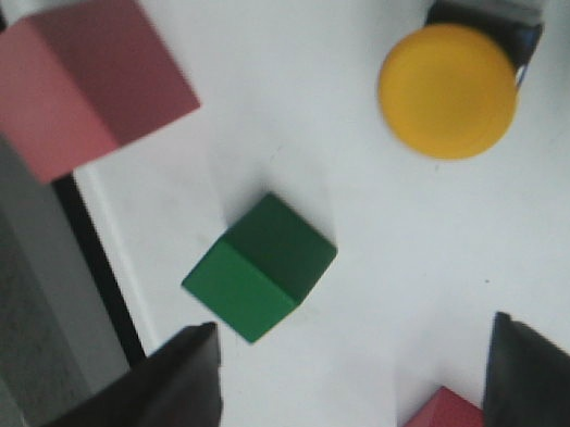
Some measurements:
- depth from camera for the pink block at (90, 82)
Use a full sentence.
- Looking through the camera, the pink block at (90, 82) is about 21.3 cm away.
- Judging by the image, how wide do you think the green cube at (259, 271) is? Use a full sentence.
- The estimated width of the green cube at (259, 271) is 6.3 cm.
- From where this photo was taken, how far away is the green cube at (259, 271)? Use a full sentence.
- The depth of the green cube at (259, 271) is 24.1 cm.
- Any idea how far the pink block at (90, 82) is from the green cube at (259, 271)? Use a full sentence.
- Measured point to point, the pink block at (90, 82) and the green cube at (259, 271) are 10.2 cm apart.
